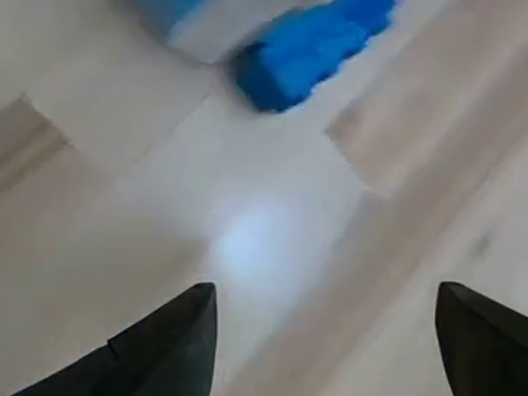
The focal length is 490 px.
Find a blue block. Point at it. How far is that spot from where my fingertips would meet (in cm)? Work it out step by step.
Where the fingertips would meet: at (325, 304), depth ≈ 10.9 cm
Blue block: at (318, 36), depth ≈ 16.9 cm
Forward = object depth − fingertip depth = 16.9 − 10.9 = 6.0 cm
Right of the fingertips ≈ 0.3 cm
Down from the fingertips ≈ -8.3 cm
Total distance = √(forward² + right² + down²) = √(6.0² + 0.3² + (-8.3)²) = 10.2 cm
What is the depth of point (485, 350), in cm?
8.3
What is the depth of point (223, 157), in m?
0.188
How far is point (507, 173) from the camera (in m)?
0.248
